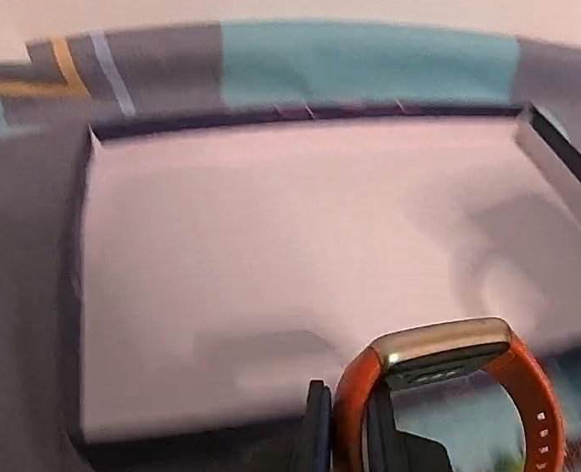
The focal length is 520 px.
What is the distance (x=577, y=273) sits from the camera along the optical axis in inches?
10.19

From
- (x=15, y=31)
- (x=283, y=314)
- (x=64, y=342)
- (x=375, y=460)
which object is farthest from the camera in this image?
(x=15, y=31)

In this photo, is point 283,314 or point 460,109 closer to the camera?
point 283,314

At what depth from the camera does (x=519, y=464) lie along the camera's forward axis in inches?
6.94

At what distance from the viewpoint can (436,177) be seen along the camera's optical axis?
305 mm

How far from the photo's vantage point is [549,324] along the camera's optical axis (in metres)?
0.231

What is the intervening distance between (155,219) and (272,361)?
10.2 cm

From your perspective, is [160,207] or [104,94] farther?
[104,94]

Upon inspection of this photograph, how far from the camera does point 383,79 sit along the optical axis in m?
0.390

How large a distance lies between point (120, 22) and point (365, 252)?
0.796ft

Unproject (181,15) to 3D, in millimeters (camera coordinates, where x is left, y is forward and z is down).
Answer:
(82, 344, -160)

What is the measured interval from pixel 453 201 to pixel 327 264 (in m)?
0.094

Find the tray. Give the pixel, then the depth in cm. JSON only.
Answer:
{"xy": [307, 231], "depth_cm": 26.3}

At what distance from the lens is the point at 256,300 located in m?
0.230

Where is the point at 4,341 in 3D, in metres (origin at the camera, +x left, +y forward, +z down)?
(0.129, 0.202, 0.045)

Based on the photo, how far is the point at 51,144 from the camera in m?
0.302

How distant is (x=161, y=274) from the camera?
9.29 inches

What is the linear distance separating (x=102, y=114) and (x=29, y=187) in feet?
0.352

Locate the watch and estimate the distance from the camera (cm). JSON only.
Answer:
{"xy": [449, 398], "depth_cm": 19.7}
